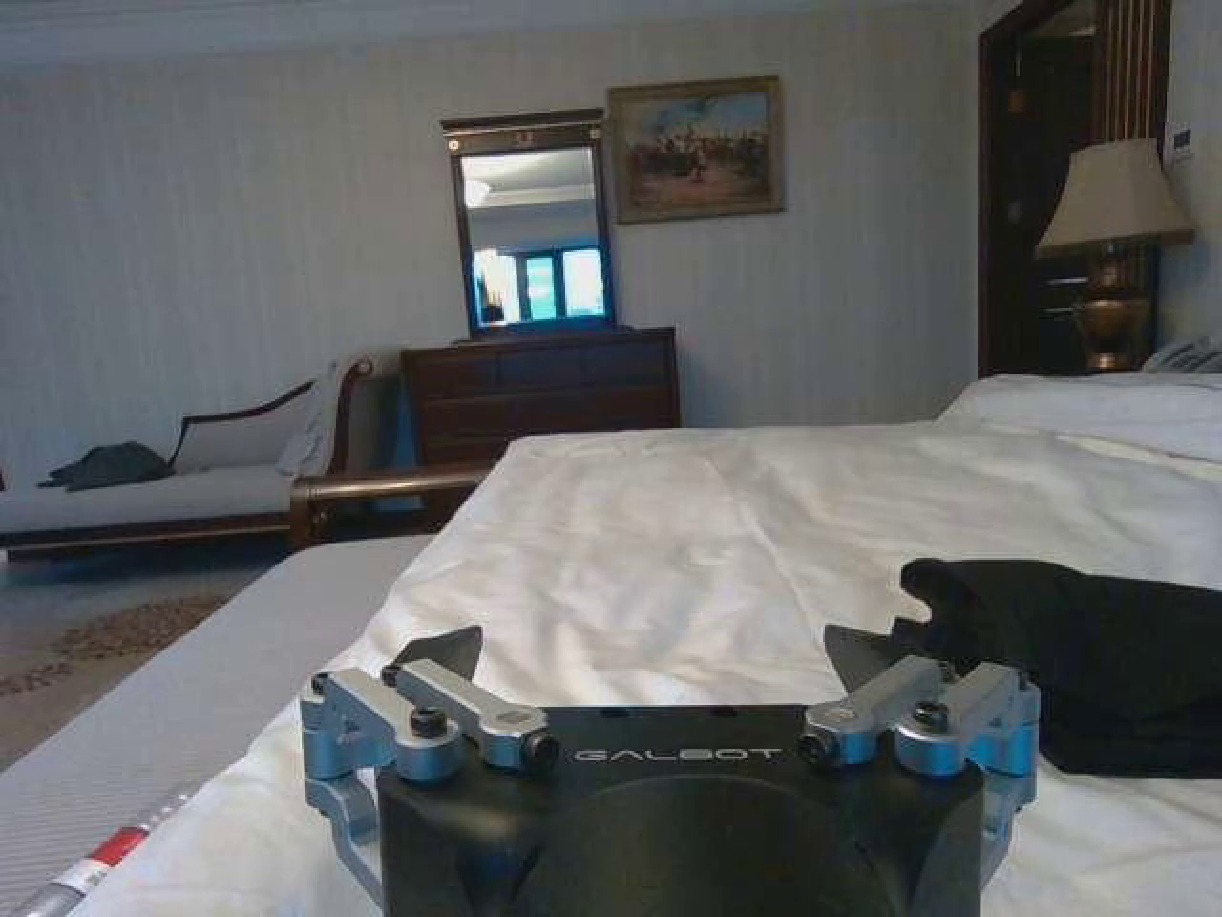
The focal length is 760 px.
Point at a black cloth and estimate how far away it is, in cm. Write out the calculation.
Pixel: (128, 463)
Edges: (50, 473), (160, 458)
Span in the image = sqrt((160 - 50)**2 + (473 - 458)**2) = 111 px
Physical span ~ 49.8 cm
Distance from the camera = focal length * physical span / span in the image = 760 * 49.8 / 111 = 341.0 cm
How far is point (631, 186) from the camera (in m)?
3.557
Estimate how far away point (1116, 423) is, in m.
1.252
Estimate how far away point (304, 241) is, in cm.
354.6
